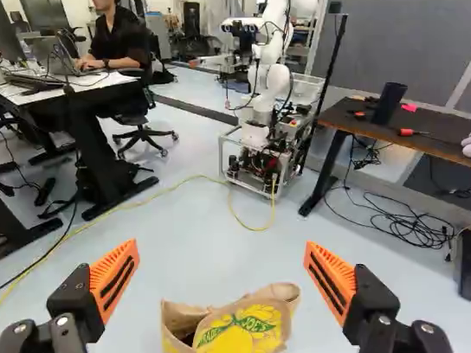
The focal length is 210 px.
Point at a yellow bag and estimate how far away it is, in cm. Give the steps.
Location: (210, 344)
Endpoints: (163, 352), (289, 332)
Apparent size = √((289 − 163)² + (352 − 332)²) = 128 px
Real size ≈ 44.7 cm
Distance = focal length × real size / apparent size = 210 × 44.7 / 128 = 73.3 cm
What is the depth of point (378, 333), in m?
0.099
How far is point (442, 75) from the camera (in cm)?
106.8
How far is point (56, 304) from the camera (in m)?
0.112
